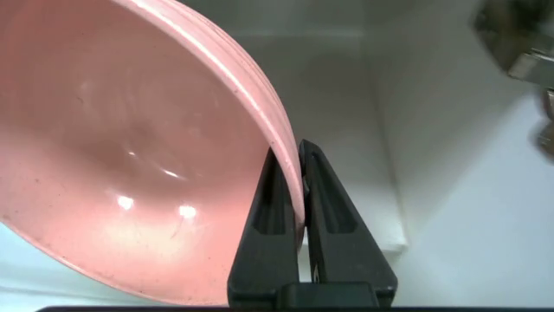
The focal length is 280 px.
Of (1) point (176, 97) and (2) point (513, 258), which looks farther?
(2) point (513, 258)

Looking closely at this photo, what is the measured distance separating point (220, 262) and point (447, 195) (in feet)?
0.735

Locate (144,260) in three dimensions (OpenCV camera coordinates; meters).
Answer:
(-0.068, 0.052, 0.145)

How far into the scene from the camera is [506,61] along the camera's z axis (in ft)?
0.611

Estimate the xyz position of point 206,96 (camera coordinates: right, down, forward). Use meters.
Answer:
(-0.032, -0.027, 0.126)

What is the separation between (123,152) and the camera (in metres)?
0.147

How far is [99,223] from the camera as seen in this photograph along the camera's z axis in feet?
0.472

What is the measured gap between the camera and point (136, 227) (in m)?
0.150

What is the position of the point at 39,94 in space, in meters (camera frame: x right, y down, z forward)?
(-0.102, -0.027, 0.120)

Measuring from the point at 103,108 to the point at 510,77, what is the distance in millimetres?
243

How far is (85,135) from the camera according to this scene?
0.138 meters

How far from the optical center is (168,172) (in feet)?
0.501

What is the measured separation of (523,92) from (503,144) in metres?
0.036

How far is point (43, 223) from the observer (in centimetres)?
12.9

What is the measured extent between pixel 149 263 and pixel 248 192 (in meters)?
0.063

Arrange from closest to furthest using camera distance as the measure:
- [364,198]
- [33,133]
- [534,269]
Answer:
[33,133] → [534,269] → [364,198]

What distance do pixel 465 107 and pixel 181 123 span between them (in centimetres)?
22.7

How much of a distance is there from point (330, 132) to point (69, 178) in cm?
32.6

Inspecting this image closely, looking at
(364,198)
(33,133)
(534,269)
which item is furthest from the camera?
(364,198)

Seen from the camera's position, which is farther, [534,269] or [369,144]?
[369,144]

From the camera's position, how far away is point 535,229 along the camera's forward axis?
0.168m

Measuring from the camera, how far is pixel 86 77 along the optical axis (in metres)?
0.124

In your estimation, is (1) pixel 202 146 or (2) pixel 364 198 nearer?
(1) pixel 202 146
